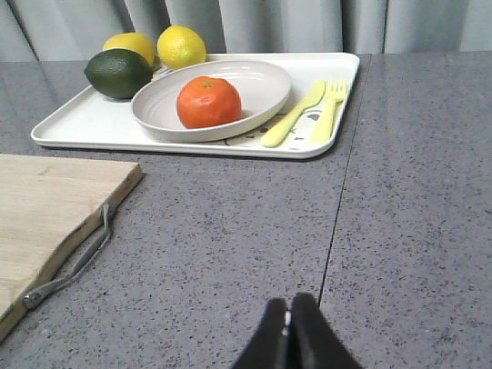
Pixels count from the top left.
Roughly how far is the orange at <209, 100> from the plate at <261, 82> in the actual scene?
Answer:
15.7cm.
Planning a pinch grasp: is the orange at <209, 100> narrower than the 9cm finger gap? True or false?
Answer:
True.
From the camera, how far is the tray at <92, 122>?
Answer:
58.2cm.
